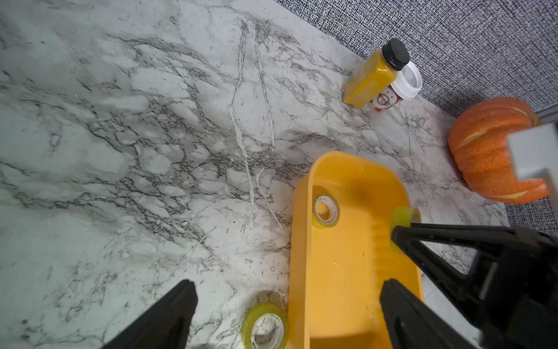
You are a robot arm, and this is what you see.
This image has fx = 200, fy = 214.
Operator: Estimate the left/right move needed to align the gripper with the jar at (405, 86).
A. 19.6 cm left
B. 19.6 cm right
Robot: B.
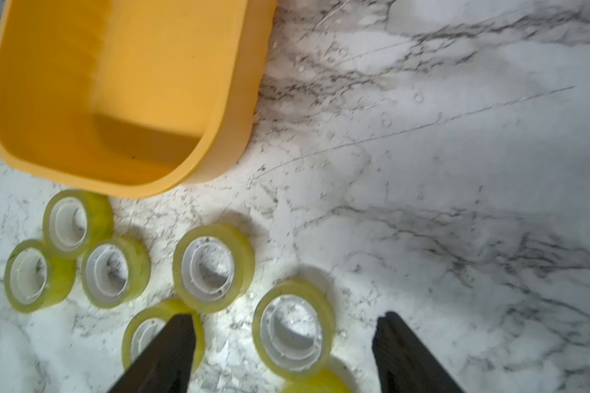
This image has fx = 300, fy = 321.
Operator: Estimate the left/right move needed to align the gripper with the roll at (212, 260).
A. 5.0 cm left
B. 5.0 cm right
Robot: A.
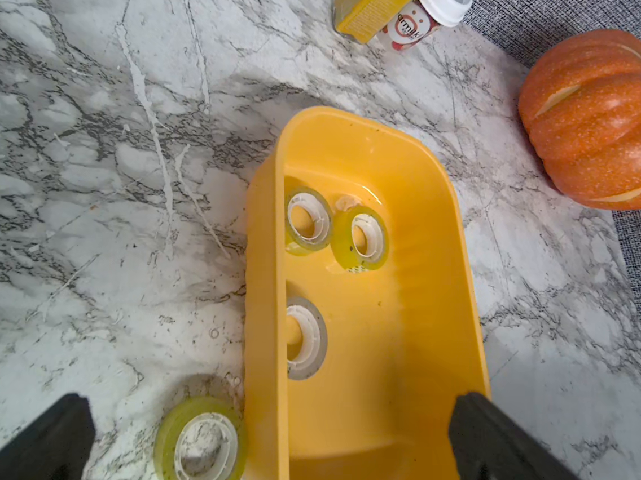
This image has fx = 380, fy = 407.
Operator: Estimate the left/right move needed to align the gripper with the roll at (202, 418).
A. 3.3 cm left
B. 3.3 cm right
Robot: A.
